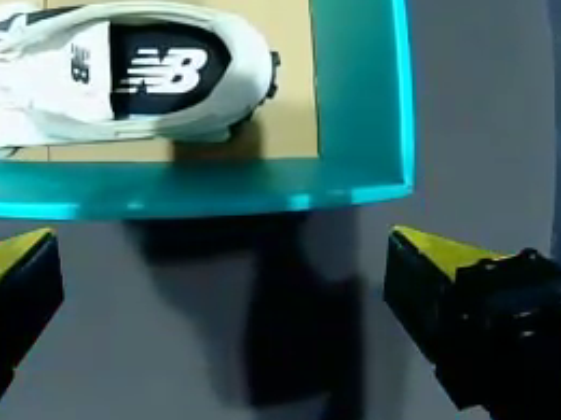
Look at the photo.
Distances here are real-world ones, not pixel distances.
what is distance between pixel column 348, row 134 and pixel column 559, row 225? 33.3 centimetres
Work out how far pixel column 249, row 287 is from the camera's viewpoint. 37.8 centimetres
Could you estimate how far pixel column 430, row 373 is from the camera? 45.0 centimetres
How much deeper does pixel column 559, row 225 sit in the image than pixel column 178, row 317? 9.3 centimetres
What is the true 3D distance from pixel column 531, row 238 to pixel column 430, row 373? 17.5 centimetres
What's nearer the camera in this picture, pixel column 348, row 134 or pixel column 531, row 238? Pixel column 348, row 134
